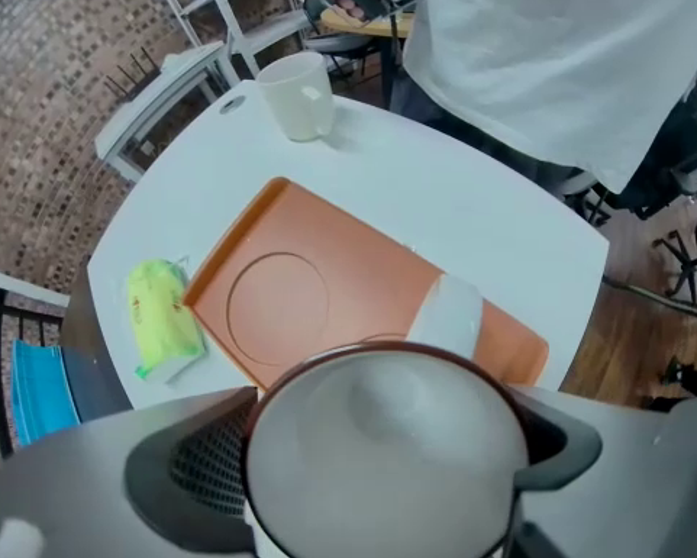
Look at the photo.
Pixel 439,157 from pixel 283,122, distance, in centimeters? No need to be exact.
22 cm
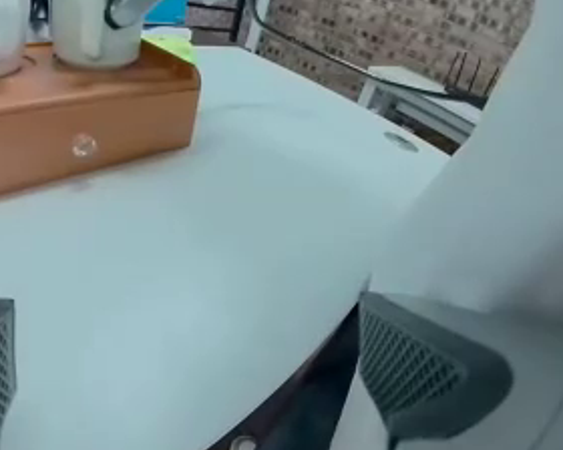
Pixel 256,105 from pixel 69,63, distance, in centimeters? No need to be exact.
30 cm
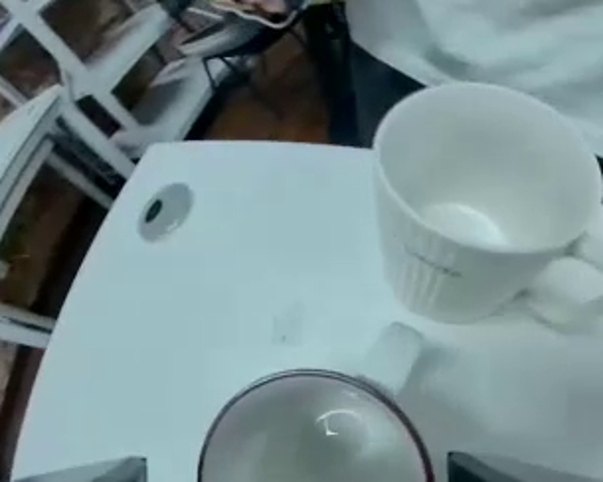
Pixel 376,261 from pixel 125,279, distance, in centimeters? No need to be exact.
23 cm
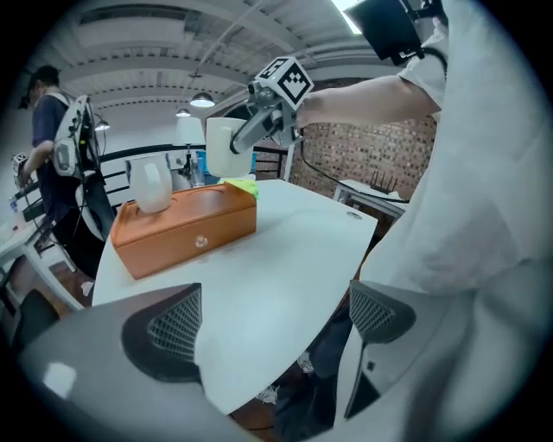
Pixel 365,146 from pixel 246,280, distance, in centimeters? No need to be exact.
225 cm
